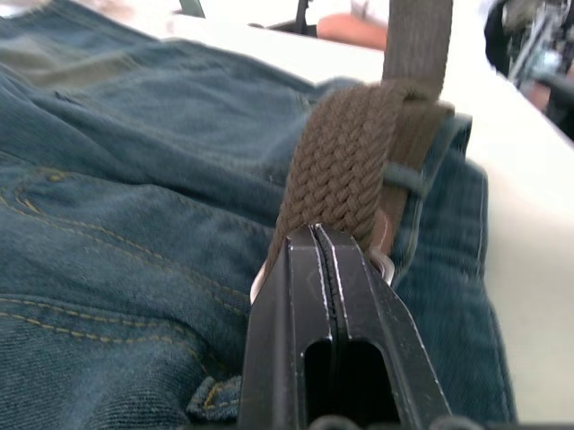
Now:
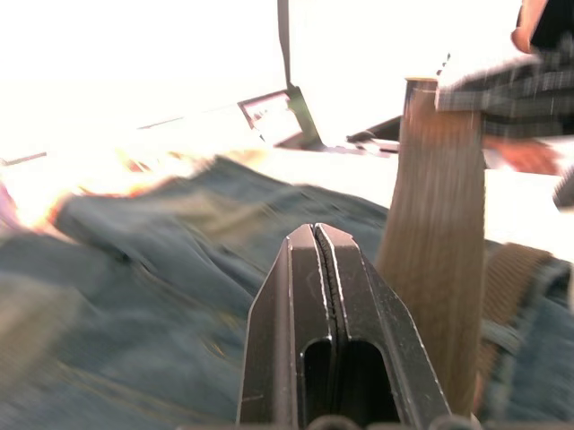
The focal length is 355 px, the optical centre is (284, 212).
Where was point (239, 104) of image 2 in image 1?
out of view
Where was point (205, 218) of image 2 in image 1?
[31, 63]
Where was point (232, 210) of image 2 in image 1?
[76, 58]
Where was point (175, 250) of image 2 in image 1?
out of view
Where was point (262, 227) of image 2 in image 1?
[118, 78]
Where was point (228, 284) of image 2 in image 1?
[56, 130]
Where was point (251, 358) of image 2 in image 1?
on the gripper
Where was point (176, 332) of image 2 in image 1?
out of view
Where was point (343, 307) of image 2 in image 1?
on the gripper
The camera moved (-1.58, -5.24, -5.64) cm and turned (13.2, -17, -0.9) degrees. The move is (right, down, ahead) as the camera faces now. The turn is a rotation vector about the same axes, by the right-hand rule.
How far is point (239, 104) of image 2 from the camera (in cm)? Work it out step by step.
Same point in image 1: out of view, so can't triangulate
Depth ~ 92.8 cm
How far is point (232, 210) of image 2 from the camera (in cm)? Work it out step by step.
Same point in image 1: (76, 58)
Lens distortion: small
With the camera's turn undone = (76, 58) rotated by (-13.2, 17, 0.9) degrees = (210, 157)
Shift in y = 157 - 210 = -53 px
Pixels from centre = 157 - 212 = -55 px
Depth = (focal length * move down - pixels from centre * move ahead) / shift = (355 * (-5.24) - (-55) * (-5.64)) / (-53) = (-1860.2 - 310.2) / (-53) = -2170.4 / (-53) = 41.0 cm
